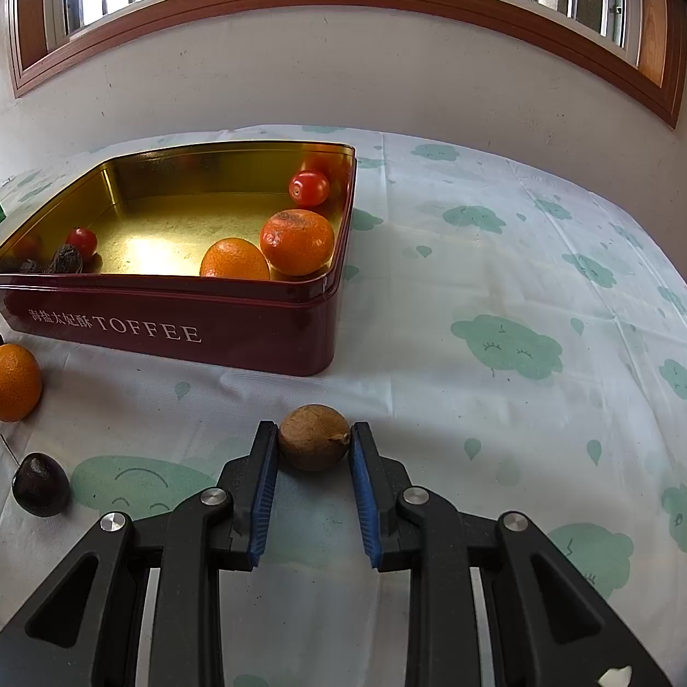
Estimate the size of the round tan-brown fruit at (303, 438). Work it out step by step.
Physical span: about 2.5 cm
Endpoints: (278, 438), (348, 438)
Apparent span = 348 - 278 = 70 px
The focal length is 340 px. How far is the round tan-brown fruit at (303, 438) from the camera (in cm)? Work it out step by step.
Depth = focal length * physical span / apparent span = 340 * 2.5 / 70 = 12.1 cm
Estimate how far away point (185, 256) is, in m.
0.209
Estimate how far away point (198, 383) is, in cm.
14.6
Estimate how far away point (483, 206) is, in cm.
27.0
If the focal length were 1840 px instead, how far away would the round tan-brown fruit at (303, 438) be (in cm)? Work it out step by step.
Depth = focal length * physical span / apparent span = 1840 * 2.5 / 70 = 65.7 cm
